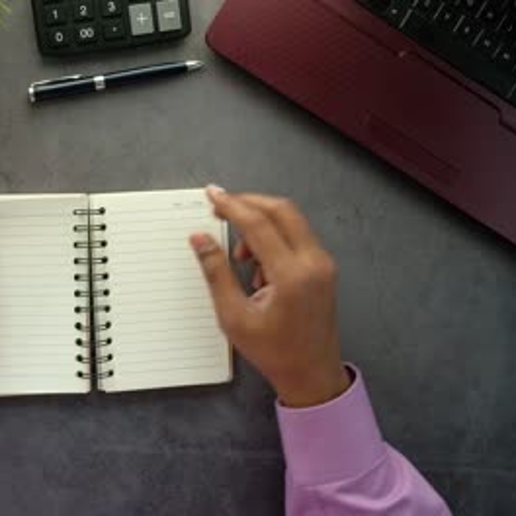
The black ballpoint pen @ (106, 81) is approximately 0.9 centimetres in width.
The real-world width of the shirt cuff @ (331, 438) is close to 7.2 centimetres.
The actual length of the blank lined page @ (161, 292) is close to 15.1 centimetres.
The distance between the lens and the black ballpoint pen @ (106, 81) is 86.0 centimetres.
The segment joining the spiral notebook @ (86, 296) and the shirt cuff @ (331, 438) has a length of 21.3 centimetres.
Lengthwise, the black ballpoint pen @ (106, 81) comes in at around 13.6 centimetres.
